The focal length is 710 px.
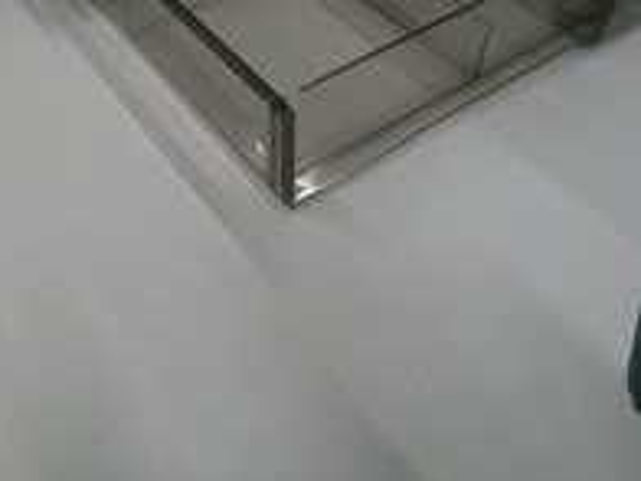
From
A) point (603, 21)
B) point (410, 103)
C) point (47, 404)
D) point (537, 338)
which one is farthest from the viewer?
point (603, 21)

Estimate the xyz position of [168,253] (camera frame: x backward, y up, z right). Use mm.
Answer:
(-157, -3, -34)

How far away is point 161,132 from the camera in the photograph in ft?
0.587

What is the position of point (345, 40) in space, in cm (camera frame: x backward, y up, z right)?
(-20.7, 5.8, 0.6)

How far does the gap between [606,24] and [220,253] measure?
0.413ft

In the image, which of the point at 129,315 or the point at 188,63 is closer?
the point at 129,315

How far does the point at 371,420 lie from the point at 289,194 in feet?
0.177

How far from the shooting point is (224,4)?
0.700 feet

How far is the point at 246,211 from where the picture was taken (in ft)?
0.546

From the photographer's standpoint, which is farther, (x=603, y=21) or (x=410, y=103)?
(x=603, y=21)

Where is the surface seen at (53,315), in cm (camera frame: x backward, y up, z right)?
(-14.4, -1.6, -5.6)

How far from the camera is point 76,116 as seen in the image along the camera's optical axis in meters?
0.180

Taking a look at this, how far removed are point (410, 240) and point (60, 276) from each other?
7.8cm

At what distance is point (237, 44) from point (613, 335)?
122 millimetres

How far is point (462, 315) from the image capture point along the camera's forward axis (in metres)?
0.155

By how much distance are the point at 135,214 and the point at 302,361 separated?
0.173 feet

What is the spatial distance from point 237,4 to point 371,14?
0.133ft

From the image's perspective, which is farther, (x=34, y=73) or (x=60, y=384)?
(x=34, y=73)

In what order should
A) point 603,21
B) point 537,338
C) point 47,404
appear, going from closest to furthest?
1. point 47,404
2. point 537,338
3. point 603,21

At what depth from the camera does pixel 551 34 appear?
0.206m

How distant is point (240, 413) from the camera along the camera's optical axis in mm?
136

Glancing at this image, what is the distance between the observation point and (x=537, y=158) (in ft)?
0.605

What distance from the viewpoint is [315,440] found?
13.5 cm
